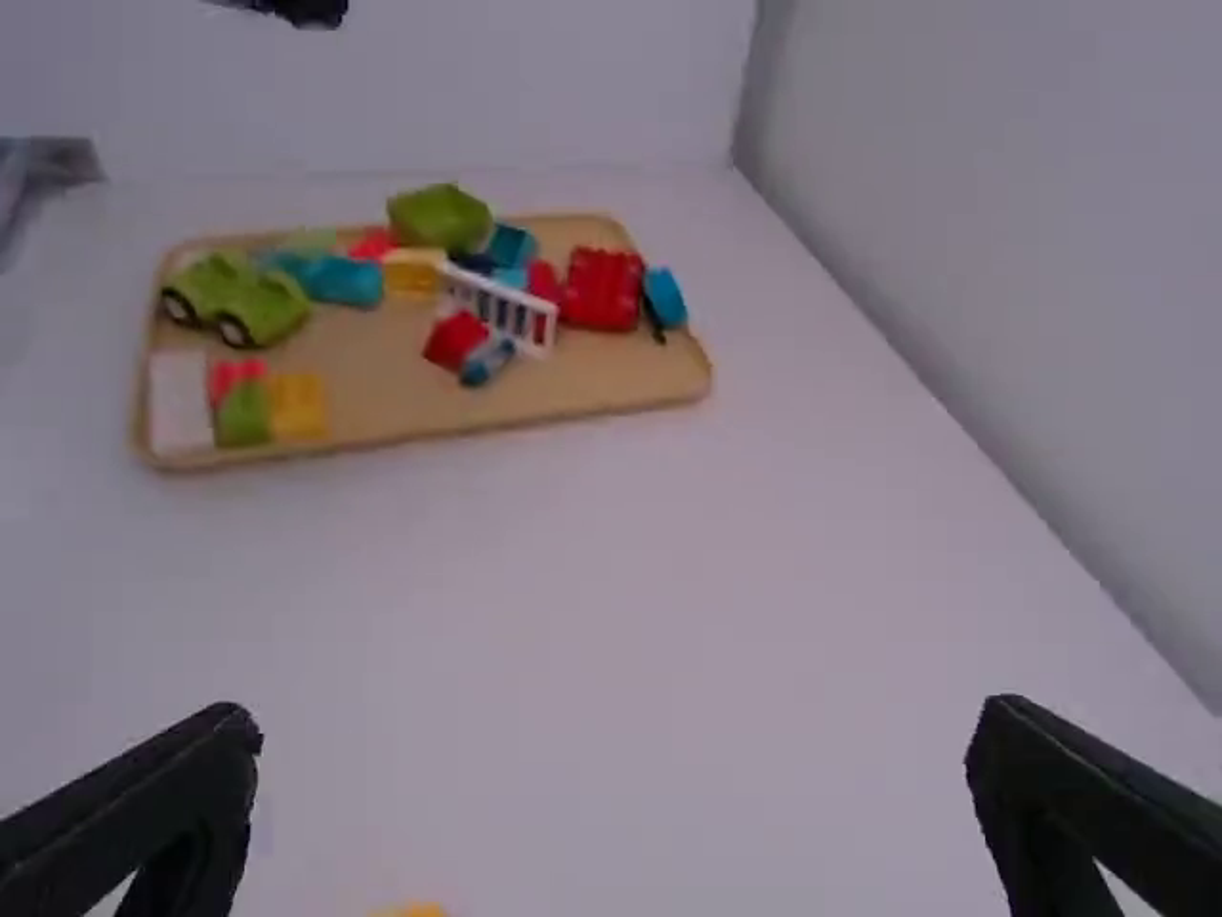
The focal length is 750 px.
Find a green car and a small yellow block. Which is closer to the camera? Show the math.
Green car: at (256, 306), depth ~ 52.3 cm
Small yellow block: at (294, 392), depth ~ 46.8 cm
Comparison: 46.8 < 52.3
Answer: small yellow block
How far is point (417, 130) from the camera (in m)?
0.729
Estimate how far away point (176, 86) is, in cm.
65.0
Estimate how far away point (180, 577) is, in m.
0.389
